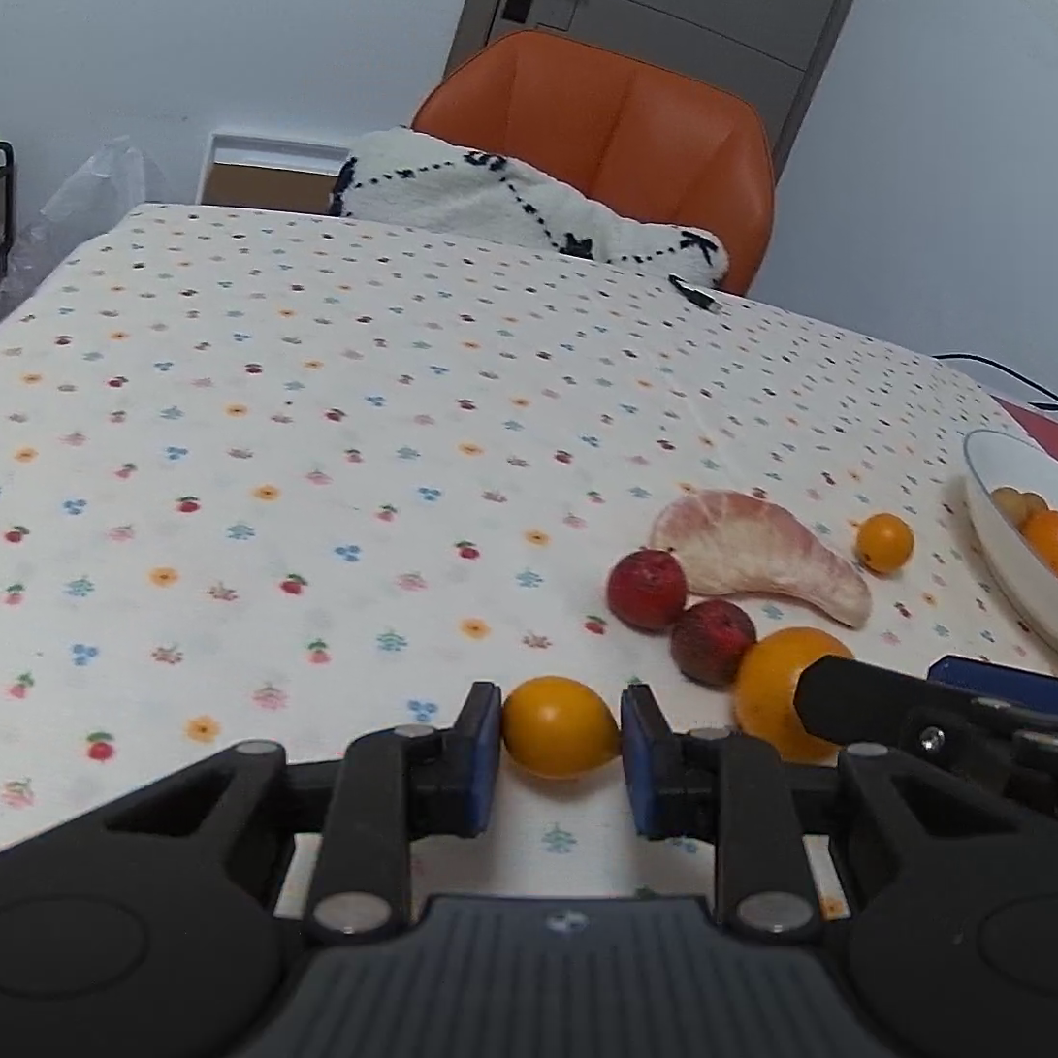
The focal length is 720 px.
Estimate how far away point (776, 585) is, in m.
0.251
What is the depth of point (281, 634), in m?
0.181
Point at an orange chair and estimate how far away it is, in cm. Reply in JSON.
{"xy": [611, 130], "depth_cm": 86.9}
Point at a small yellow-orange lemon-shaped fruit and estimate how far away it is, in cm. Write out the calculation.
Position in the image: (559, 724)
Edge pixels: (561, 677), (561, 781)
Apparent size = 781 - 677 = 104 px
Real size: about 2.3 cm
Depth = focal length * real size / apparent size = 720 * 2.3 / 104 = 15.9 cm
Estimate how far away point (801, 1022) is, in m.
0.045
